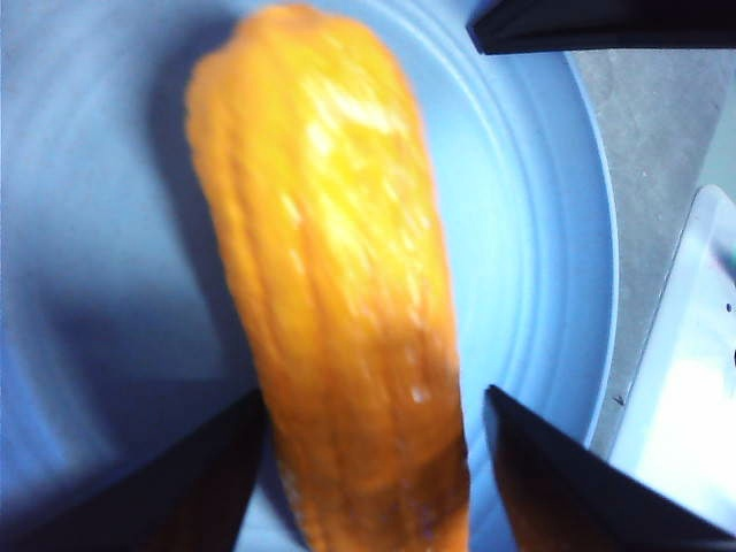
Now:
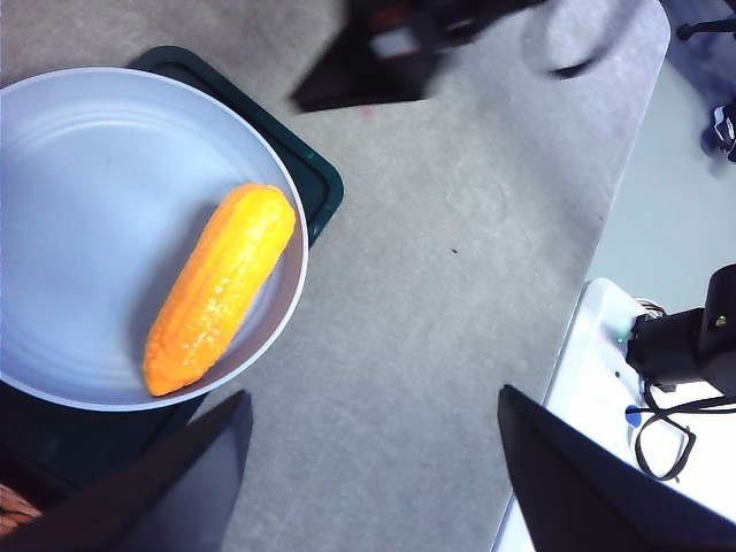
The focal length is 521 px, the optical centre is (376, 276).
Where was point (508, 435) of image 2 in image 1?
on the gripper
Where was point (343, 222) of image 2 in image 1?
hidden
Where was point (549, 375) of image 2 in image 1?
[653, 307]
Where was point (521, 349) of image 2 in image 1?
[624, 271]
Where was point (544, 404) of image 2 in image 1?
[647, 343]
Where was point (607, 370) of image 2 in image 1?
[717, 304]
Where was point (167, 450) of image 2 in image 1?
on the gripper
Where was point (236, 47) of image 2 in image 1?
out of view
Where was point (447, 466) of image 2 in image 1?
hidden
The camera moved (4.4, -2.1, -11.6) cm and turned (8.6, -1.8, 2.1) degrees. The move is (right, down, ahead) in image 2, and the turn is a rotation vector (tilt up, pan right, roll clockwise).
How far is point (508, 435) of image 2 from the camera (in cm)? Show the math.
In image 1: it moves with the camera, so can't triangulate
Depth ≈ 11.2 cm
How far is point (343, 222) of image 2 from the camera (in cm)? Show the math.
In image 1: hidden, so can't triangulate
Depth ≈ 39.3 cm
